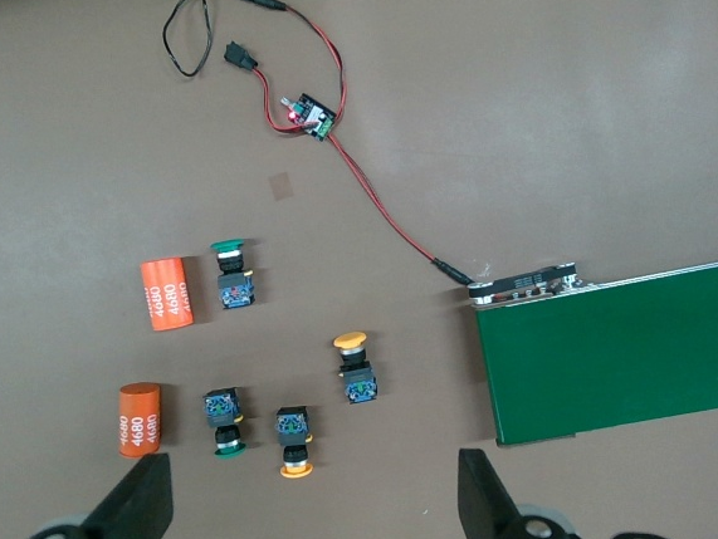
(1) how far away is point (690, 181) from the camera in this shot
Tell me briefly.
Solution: In camera coordinates, point (690, 181) has a depth of 56.2 cm.
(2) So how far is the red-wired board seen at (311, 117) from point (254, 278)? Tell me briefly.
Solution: The distance of the red-wired board seen at (311, 117) from point (254, 278) is about 20.1 cm.
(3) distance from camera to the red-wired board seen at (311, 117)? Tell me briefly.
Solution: The distance between the lens and the red-wired board seen at (311, 117) is 56.0 cm.
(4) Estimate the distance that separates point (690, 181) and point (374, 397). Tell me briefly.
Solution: From point (690, 181) to point (374, 397) it is 44.0 cm.
